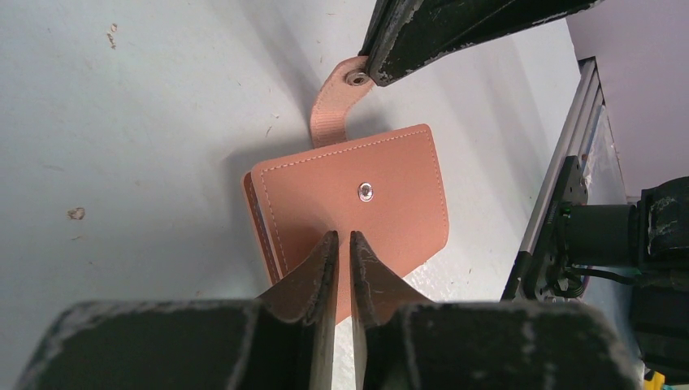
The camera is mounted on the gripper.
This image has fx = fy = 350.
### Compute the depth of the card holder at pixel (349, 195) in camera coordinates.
About 15.8 cm.

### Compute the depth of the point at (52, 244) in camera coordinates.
About 10.1 cm.

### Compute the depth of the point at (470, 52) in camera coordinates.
About 27.1 cm.

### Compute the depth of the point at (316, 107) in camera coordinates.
About 15.8 cm.

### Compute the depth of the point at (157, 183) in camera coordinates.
About 12.0 cm.

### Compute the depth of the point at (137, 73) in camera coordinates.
About 11.7 cm.

